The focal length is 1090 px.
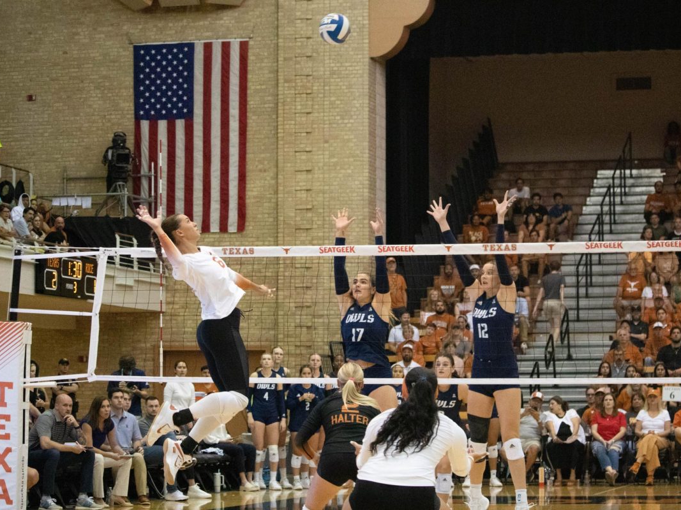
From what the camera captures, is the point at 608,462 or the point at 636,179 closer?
the point at 608,462

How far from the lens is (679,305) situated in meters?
18.9

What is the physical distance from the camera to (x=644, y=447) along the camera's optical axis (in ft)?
53.5

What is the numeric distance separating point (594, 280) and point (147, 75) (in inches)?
405

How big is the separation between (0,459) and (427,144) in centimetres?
1768

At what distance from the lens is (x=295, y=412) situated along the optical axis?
16449mm

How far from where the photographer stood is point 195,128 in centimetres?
2249

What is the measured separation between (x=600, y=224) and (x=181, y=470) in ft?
42.5

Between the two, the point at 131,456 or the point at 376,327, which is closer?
the point at 376,327

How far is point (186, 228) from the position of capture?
8.69 m

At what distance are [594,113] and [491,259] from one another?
9.41 metres

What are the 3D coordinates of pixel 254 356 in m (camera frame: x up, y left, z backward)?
(-2.06, 1.75, -22.08)

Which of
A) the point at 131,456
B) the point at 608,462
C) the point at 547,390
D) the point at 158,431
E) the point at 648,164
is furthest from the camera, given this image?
the point at 648,164

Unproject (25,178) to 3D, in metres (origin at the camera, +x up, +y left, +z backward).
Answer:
(1.63, 6.73, -23.15)

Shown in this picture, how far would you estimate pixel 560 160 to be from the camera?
28324 millimetres

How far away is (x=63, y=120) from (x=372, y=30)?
6893 mm

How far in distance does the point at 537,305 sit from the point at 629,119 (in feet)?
33.7

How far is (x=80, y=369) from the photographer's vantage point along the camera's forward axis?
2263cm

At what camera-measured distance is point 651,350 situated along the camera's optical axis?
1810cm

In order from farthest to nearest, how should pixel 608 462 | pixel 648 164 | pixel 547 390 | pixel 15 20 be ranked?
1. pixel 648 164
2. pixel 15 20
3. pixel 547 390
4. pixel 608 462

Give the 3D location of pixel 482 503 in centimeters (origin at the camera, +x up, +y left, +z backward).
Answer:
(-230, -131, -1003)

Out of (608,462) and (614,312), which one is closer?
(608,462)

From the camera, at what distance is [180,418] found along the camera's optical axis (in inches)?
339
